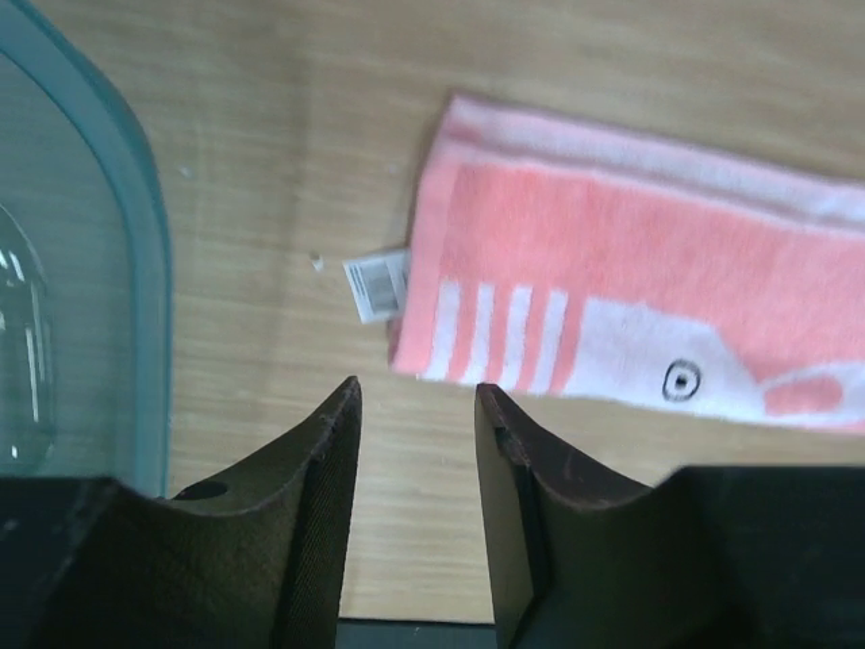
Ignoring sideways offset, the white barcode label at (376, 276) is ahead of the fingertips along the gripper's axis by 0.089 m.
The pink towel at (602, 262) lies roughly 0.132 m from the fingertips.
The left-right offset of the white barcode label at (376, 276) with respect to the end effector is 0.022 m left.
